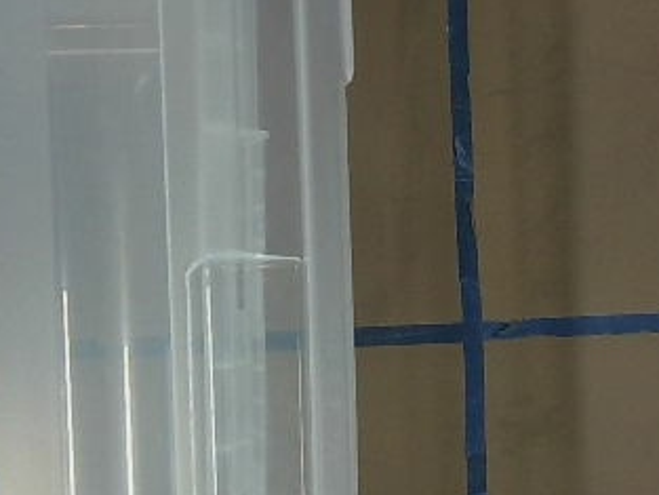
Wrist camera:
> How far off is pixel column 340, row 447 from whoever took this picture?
It's 12.6 in away.
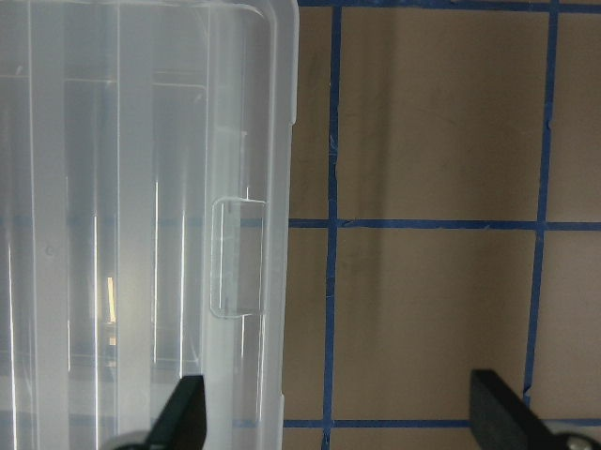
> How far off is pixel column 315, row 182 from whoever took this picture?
It's 19.2 in away.
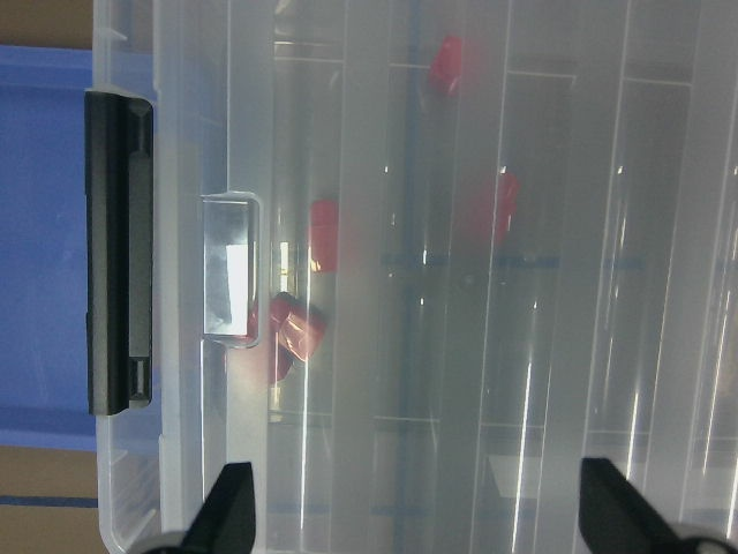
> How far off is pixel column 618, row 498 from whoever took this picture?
It's 4.8 in away.
